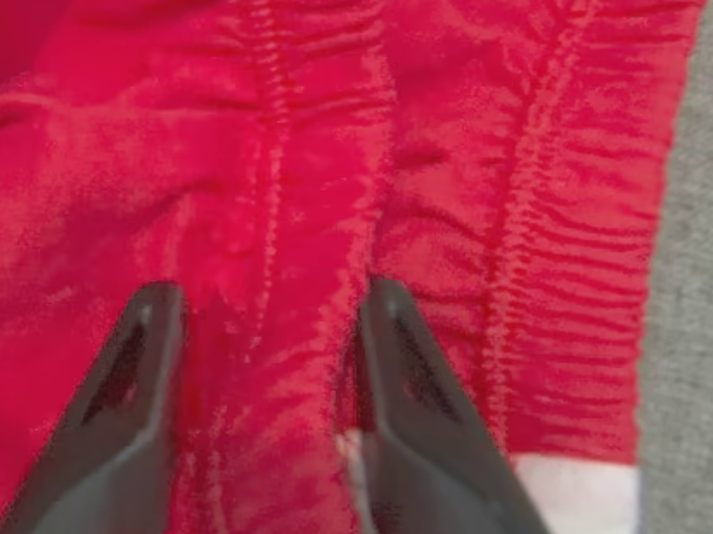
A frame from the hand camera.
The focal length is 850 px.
Q: what is distance of the point at (x=272, y=89) to the camera
Answer in centimetres. Answer in a sentence.
A: The camera is separated from the point at (x=272, y=89) by 10.7 cm.
Q: Quick check: how far is the point at (x=118, y=272) from the point at (x=208, y=11), in centimetres? Answer in a sentence.
A: The straight-line distance between the point at (x=118, y=272) and the point at (x=208, y=11) is 3.5 cm.
Q: Judge whether the point at (x=208, y=11) lies more than 6.9 cm away from the camera. (yes/no)
A: yes
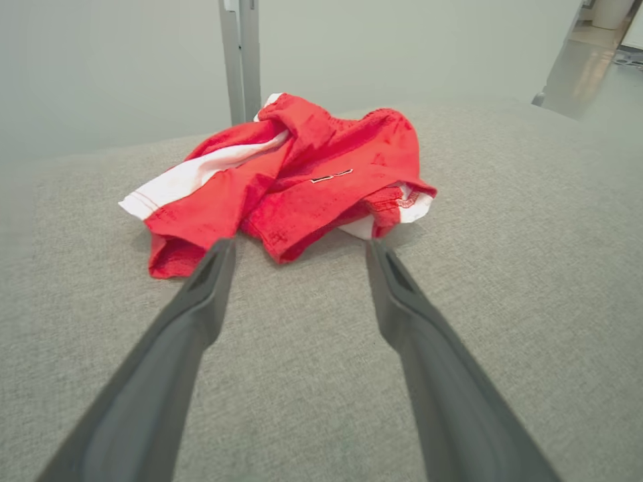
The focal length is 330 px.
Q: what is distance of the point at (x=441, y=402) to the camera
Answer in centimetres. Answer in a sentence.
A: The camera is separated from the point at (x=441, y=402) by 6.3 cm.
Q: Quick check: how far is the point at (x=369, y=414) from the point at (x=568, y=336), in centimetres? Answer in a sentence.
A: The straight-line distance between the point at (x=369, y=414) and the point at (x=568, y=336) is 14.9 cm.
Q: Judge whether the point at (x=367, y=124) lies more than 16 cm away from the camera. (yes/no)
A: yes
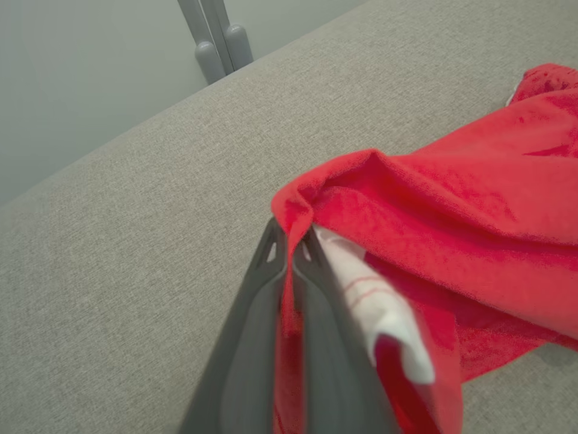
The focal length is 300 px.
Q: what is distance of the point at (x=118, y=198) to the camera
Answer in centimetres. Answer in a sentence.
A: The camera is separated from the point at (x=118, y=198) by 23.2 cm.
Q: Quick check: how far is the point at (x=49, y=169) from the point at (x=344, y=41), in centimetres? Answer in a sentence.
A: The straight-line distance between the point at (x=49, y=169) and the point at (x=344, y=41) is 54.3 cm.
Q: Judge whether the point at (x=132, y=388) lies more than 30 cm away from the camera. (yes/no)
A: no
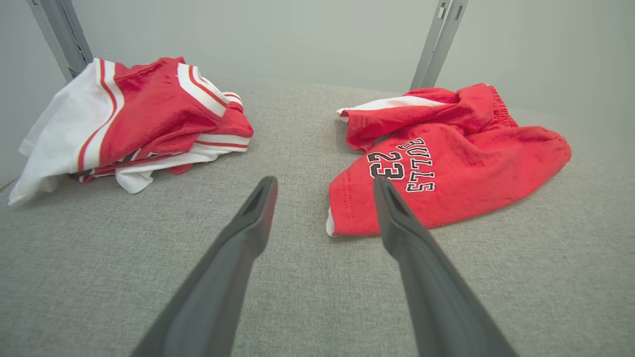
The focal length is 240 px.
Q: what is distance of the point at (x=347, y=273) to the camera
Answer in centimetres. Answer in a sentence.
A: The camera is separated from the point at (x=347, y=273) by 17.6 cm.
Q: Quick check: how far is the point at (x=319, y=296) from the point at (x=485, y=112), in centimetres? Answer in a sentence.
A: The straight-line distance between the point at (x=319, y=296) and the point at (x=485, y=112) is 26.2 cm.
Q: Judge whether the point at (x=581, y=284) lies more than 50 cm away from the camera. (yes/no)
A: no
